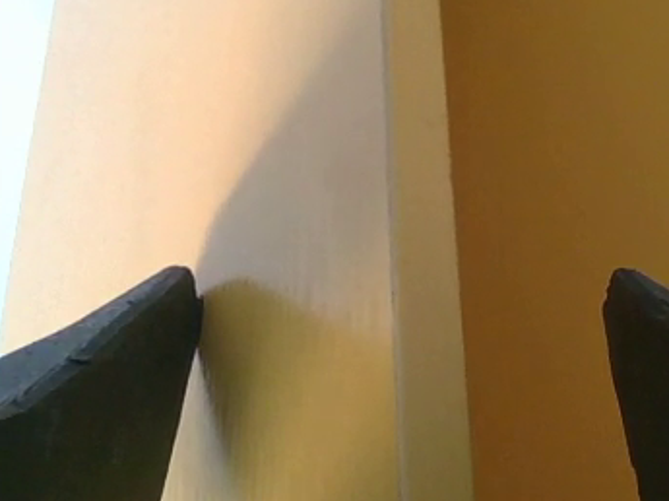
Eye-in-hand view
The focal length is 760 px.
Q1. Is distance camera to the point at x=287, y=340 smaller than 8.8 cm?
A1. no

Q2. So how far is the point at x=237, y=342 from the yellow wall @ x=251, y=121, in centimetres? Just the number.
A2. 4.3

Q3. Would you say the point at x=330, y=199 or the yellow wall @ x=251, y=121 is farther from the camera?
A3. yellow wall @ x=251, y=121

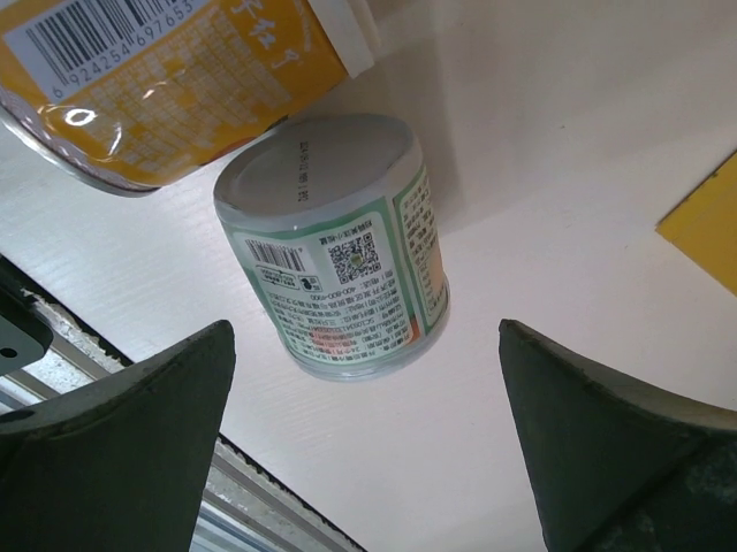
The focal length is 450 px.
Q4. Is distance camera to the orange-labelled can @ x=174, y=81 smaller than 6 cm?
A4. no

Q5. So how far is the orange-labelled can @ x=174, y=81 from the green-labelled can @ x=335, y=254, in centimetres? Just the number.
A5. 5.5

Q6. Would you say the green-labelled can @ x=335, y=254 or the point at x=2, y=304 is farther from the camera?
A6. point at x=2, y=304

